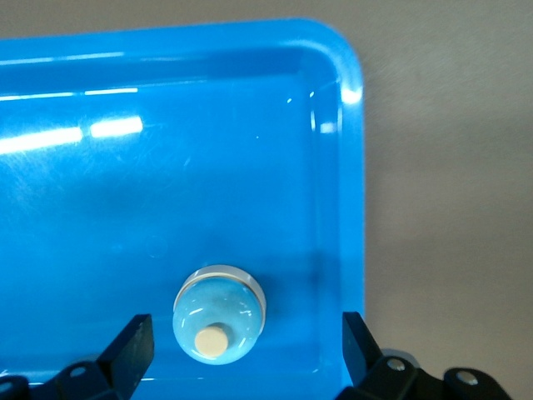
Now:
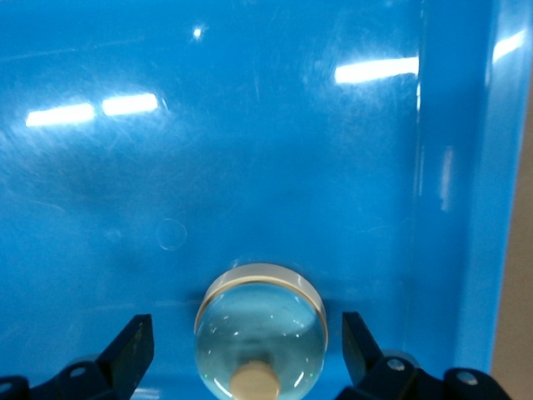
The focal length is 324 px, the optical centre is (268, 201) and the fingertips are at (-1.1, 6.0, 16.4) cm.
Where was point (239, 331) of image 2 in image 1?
[203, 308]
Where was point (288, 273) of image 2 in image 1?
[237, 271]
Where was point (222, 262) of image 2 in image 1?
[192, 265]
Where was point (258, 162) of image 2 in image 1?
[215, 190]
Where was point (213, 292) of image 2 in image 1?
[185, 285]
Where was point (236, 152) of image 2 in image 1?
[200, 181]
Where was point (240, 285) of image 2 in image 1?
[203, 279]
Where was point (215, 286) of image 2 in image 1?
[187, 281]
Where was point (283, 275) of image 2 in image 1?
[233, 272]
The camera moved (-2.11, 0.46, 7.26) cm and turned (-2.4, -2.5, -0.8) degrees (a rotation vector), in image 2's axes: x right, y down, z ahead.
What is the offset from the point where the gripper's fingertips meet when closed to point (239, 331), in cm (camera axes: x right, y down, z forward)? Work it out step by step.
In image 1: (203, 308)
Lens distortion: small
Corrected for the turn = (203, 308) rotated by (2.4, 2.5, 0.8) degrees = (217, 292)
Disparity in y = 292 - 331 = -39 px
Pixels from centre = 292 - 201 = 91 px
Depth = (focal length * move down - pixels from centre * move ahead) / disparity = (324 * 0.46 - 91 * 7.26) / (-39) = (149.04 - 660.66) / (-39) = -511.62 / (-39) = 13.1 cm
Right of the camera = (x - centre x) * depth / focal length = (239 - 268) * 13.1 / 324 = -1.2 cm
Down from the camera = (y - centre y) * depth / focal length = (331 - 201) * 13.1 / 324 = 5.3 cm
Offset = (right, down, depth) - fingertips = (-1.2, 5.3, 13.1) - (-1.1, 6.0, 16.4) = (-0.1, -0.7, -3.3) cm
Between the fingers? maybe
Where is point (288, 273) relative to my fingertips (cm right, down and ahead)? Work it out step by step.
In image 1: (237, 271)
Lens distortion: small
Corrected for the turn = (237, 271) rotated by (2.4, 2.5, 0.8) degrees = (251, 256)
Disparity in x = 251 - 288 = -37 px
Pixels from centre = 251 - 268 = -17 px
Depth = (focal length * move right - pixels from centre * move ahead) / disparity = (324 * (-2.11) - (-17) * 7.26) / (-37) = (-683.64 - (-123.42)) / (-37) = -560.22 / (-37) = 15.1 cm
Right of the camera = (x - centre x) * depth / focal length = (288 - 268) * 15.1 / 324 = 0.9 cm
Down from the camera = (y - centre y) * depth / focal length = (273 - 201) * 15.1 / 324 = 3.4 cm
Offset = (right, down, depth) - fingertips = (0.9, 3.4, 15.1) - (-1.1, 6.0, 16.4) = (2.0, -2.6, -1.3) cm
Between the fingers? no
